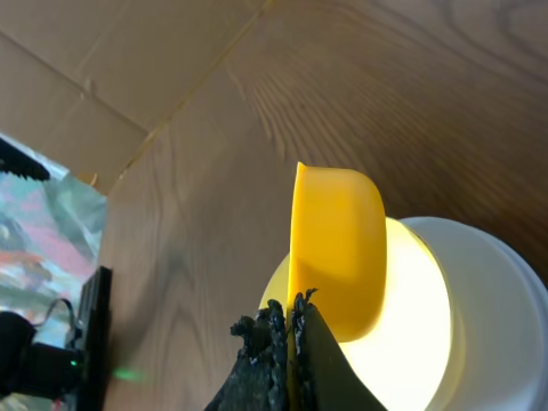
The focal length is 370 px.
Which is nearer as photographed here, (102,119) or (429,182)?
(429,182)

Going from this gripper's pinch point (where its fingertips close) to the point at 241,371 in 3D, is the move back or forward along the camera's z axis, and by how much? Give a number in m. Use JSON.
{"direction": "back", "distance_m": 0.027}

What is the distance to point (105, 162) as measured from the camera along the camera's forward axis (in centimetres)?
94.1

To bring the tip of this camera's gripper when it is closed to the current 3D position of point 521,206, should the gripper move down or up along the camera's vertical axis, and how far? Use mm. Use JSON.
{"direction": "up", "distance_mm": 34}

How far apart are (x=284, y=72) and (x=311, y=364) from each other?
576mm

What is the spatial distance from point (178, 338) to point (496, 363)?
0.340 m

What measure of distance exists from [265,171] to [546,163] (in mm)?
303

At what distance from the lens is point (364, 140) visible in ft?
1.226

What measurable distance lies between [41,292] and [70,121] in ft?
1.860

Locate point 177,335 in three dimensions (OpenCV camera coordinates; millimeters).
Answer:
(-112, 150, 431)

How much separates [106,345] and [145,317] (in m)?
0.097

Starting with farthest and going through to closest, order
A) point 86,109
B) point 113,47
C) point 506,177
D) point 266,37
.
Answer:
point 86,109, point 113,47, point 266,37, point 506,177

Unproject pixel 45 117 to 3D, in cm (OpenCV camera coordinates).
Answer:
(-52.5, -20.3, 84.7)

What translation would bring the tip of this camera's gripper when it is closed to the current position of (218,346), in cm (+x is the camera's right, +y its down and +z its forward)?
(-5.6, 10.7, 27.6)

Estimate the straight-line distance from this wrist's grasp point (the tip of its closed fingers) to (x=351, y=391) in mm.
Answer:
38

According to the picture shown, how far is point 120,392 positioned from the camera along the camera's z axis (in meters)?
0.455

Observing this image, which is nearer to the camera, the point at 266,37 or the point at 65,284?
the point at 266,37

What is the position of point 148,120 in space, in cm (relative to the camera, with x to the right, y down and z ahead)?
(-30.5, -20.8, 90.5)

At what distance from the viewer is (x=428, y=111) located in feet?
1.096

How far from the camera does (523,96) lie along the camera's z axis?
275 mm

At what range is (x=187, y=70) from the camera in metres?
0.860

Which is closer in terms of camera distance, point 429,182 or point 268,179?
point 429,182

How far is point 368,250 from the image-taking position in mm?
111

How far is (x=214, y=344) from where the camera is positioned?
378mm

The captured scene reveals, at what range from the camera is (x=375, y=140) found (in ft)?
1.195

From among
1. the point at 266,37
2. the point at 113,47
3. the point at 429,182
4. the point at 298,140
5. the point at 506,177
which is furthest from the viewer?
the point at 113,47

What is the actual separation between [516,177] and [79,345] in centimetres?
57.1
